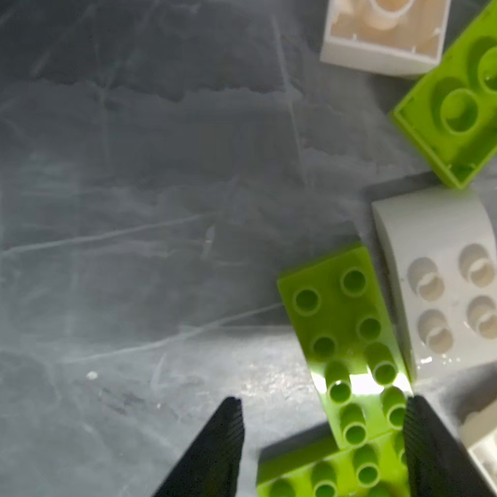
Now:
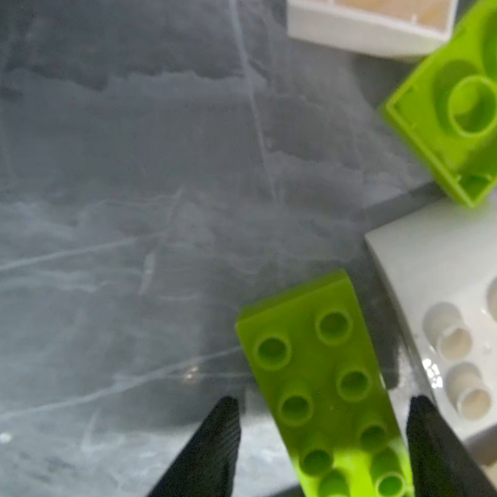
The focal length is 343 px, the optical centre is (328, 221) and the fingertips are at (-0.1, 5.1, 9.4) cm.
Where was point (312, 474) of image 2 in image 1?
[336, 402]
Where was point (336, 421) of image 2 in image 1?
[355, 359]
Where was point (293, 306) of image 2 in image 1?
[322, 267]
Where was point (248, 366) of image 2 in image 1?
[285, 316]
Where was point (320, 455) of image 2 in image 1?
[343, 388]
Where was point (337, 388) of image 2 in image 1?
[356, 332]
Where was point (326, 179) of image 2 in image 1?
[347, 170]
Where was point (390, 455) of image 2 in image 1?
[398, 392]
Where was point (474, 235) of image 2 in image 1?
[454, 211]
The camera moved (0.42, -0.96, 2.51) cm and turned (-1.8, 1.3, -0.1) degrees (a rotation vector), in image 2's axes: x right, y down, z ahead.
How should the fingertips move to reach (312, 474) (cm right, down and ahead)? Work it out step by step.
Match in image 1: (336, 402)
Lens distortion: small
Without the rotation = (336, 402) rotated by (1.8, -1.3, 0.1) degrees = (328, 388)
Parallax in y = 388 - 474 = -86 px
Pixels from centre = 388 - 221 = 167 px
Depth = (focal length * move down - pixels from centre * move ahead) / parallax = (343 * (-0.96) - 167 * 2.51) / (-86) = (-329.28 - 419.17) / (-86) = -748.45 / (-86) = 8.7 cm
Right of the camera ~ -0.4 cm
Down from the camera ~ 6.0 cm
Offset = (right, down, depth) - fingertips = (-0.4, 6.0, 8.7) - (-0.1, 5.1, 9.4) = (-0.3, 0.9, -0.7) cm
Between the fingers? yes
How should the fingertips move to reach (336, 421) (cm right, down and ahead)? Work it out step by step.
Match in image 1: (355, 359)
Lens distortion: small
Without the rotation = (355, 359) rotated by (1.8, -1.3, 0.1) degrees = (347, 346)
Parallax in y = 346 - 421 = -75 px
Pixels from centre = 346 - 221 = 125 px
Depth = (focal length * move down - pixels from centre * move ahead) / parallax = (343 * (-0.96) - 125 * 2.51) / (-75) = (-329.28 - 313.75) / (-75) = -643.03 / (-75) = 8.6 cm
Right of the camera ~ 0.2 cm
Down from the camera ~ 4.7 cm
Offset = (right, down, depth) - fingertips = (0.2, 4.7, 8.6) - (-0.1, 5.1, 9.4) = (0.3, -0.4, -0.8) cm
Between the fingers? yes
